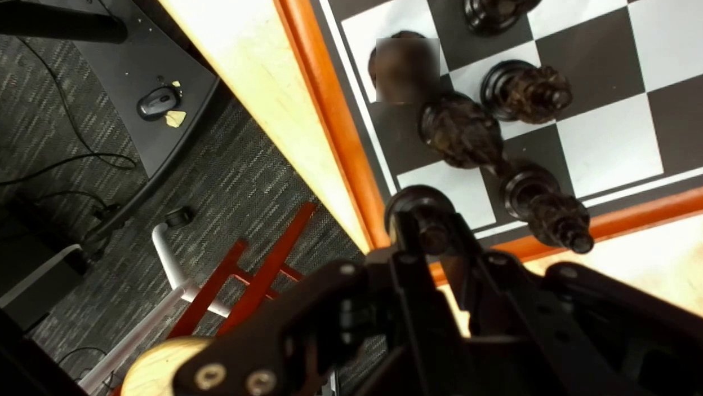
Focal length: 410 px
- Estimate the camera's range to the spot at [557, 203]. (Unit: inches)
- ~6.2 in.
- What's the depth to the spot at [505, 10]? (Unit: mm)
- ~151 mm.
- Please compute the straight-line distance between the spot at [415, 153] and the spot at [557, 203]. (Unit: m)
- ~0.073 m.
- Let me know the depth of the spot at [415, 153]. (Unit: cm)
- ~20.8 cm.
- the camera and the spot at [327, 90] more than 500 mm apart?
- No.
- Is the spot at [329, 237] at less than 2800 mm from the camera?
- Yes.
